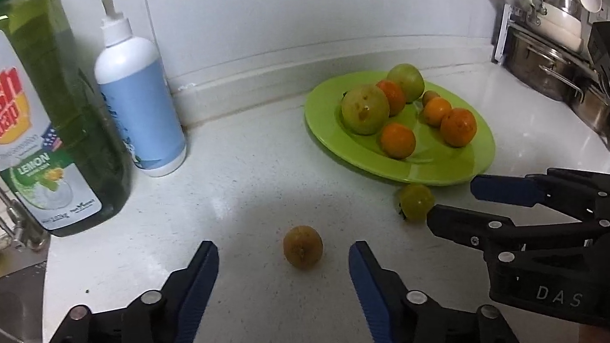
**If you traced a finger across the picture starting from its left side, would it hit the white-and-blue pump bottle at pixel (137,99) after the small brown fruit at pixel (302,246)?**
no

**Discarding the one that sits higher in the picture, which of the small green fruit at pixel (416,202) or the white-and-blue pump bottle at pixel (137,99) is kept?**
the small green fruit

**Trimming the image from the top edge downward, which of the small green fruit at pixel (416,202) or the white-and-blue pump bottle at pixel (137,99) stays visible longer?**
the small green fruit

